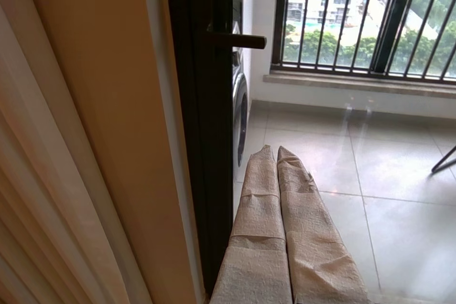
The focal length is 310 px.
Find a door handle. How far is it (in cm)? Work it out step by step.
Location: (238, 40)
Edge pixels: (203, 38), (266, 43)
Span in pixels = √((266 − 203)² + (43 − 38)²) = 63 px
Real span ≈ 10.1 cm
Depth = focal length × real span / span in pixels = 310 × 10.1 / 63 = 49.7 cm
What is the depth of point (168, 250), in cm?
86.6
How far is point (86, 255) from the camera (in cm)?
72.3
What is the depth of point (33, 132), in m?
0.499
